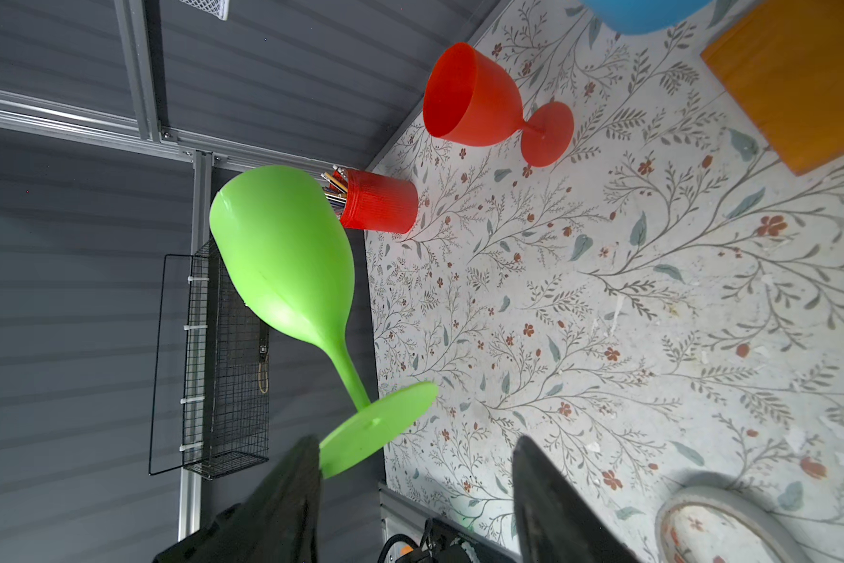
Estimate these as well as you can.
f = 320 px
Should the hand be moved left or right to match up with the red plastic goblet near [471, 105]?
Right
Should the hand be moved left or right to match up with the tabletop covering?
Right
Please estimate how far the red plastic goblet lies ahead of the gripper tips along its pointing axis. Answer in m.
0.26 m
On the wrist camera, does the arm need to shift up or down to be pointed dead at the red plastic goblet?
Up
Range to the tabletop covering (m)?
0.32 m
